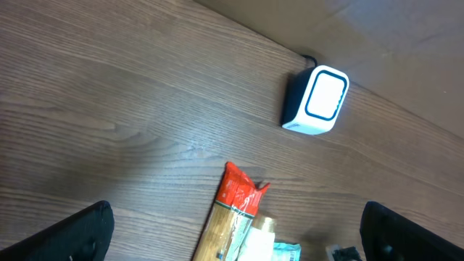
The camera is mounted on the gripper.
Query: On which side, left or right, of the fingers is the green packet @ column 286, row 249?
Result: Right, as far as I can tell.
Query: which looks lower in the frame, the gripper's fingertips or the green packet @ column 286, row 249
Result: The green packet @ column 286, row 249 is lower in the frame.
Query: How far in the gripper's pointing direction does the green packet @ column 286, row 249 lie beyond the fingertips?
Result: Close to 23.8 cm.
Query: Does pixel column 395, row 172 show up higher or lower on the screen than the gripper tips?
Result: In the photo, pixel column 395, row 172 appears higher than the gripper tips.
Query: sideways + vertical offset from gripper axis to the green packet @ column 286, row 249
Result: Move the gripper 10.4 cm to the right and 33.7 cm down.
